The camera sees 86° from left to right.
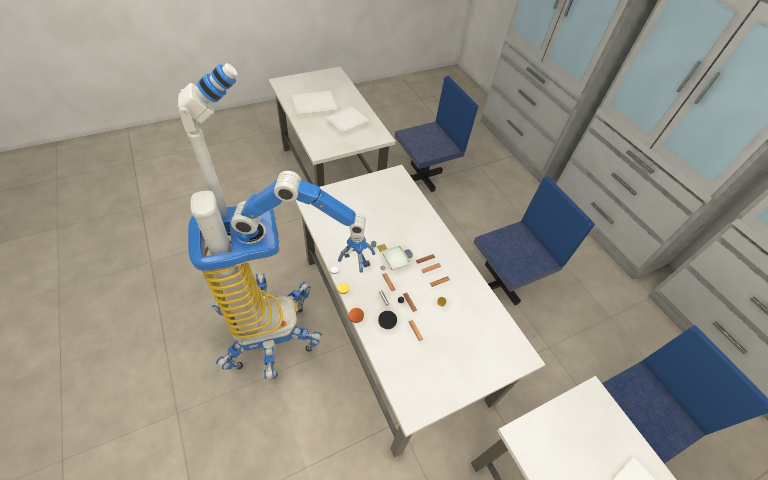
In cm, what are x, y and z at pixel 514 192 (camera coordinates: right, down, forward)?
(122.8, -44.7, 389.4)

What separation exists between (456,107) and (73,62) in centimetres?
319.9

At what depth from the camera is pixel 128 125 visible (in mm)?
4033

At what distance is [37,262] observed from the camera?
3.052m

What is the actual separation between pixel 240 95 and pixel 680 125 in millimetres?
3854

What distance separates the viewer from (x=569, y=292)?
10.642 ft

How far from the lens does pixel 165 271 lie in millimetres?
3086

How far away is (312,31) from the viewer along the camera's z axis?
4141 millimetres

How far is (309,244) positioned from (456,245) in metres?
1.100

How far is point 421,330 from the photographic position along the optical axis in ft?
7.081

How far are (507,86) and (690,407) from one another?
3.000 m

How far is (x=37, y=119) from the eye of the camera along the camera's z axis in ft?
11.969

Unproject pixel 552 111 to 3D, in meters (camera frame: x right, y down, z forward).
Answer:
(1.457, -1.111, 3.579)

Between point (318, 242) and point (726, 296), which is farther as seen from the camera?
point (726, 296)

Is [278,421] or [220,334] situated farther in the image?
[220,334]

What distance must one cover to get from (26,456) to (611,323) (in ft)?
12.521

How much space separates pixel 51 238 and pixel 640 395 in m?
4.164

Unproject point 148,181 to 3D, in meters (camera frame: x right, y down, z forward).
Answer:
(-2.065, -0.513, 3.631)

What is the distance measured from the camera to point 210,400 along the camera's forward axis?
2550 millimetres

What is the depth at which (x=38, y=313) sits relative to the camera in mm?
2811

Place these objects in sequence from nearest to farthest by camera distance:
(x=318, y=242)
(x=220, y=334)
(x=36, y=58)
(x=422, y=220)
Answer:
(x=318, y=242) → (x=422, y=220) → (x=220, y=334) → (x=36, y=58)

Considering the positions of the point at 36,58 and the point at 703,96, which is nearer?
the point at 703,96

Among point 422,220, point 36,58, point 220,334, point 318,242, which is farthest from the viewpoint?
point 36,58
